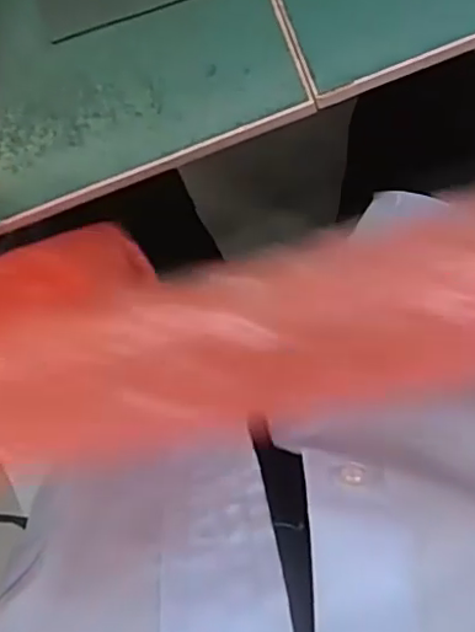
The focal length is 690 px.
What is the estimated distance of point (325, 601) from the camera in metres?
0.17

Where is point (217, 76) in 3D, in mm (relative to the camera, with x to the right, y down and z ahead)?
(-8, -95, 261)

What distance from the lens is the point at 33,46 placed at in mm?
273

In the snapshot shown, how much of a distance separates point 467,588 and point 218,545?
63 millimetres

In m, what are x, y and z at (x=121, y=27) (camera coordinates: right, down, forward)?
(-0.046, -0.116, 0.265)

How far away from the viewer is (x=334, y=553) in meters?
0.18

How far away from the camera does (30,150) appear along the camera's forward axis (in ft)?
0.91

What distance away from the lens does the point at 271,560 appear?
18.4cm

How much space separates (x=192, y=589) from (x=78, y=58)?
199mm

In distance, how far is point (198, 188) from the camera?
61.8 centimetres

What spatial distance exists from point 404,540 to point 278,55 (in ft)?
0.58

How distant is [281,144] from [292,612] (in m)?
0.49

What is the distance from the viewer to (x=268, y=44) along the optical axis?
0.841 ft

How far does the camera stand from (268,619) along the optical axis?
172mm

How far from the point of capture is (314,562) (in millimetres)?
177

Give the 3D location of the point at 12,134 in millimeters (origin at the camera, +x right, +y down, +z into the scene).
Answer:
(-90, -75, 280)
